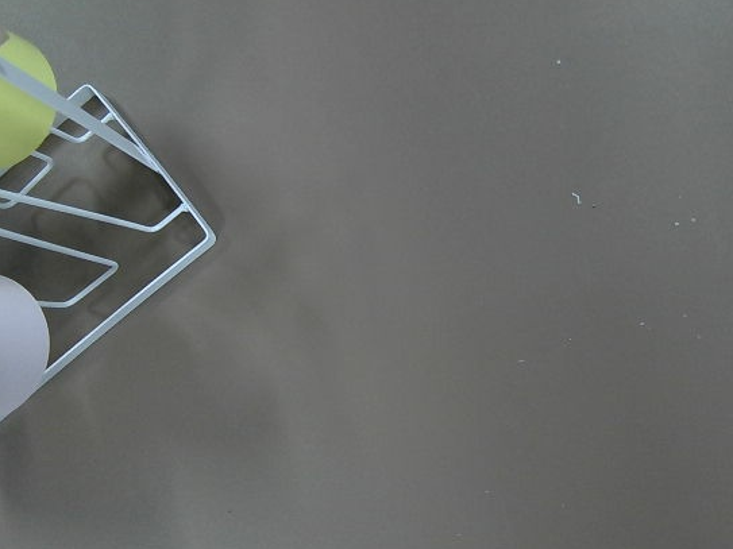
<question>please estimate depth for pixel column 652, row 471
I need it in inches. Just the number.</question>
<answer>14.5</answer>
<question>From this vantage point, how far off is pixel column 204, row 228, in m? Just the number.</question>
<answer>0.392</answer>
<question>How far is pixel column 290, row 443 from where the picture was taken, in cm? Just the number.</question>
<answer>38.8</answer>
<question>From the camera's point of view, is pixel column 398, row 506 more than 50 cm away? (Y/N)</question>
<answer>N</answer>
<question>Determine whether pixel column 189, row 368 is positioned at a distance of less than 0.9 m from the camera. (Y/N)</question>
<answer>Y</answer>
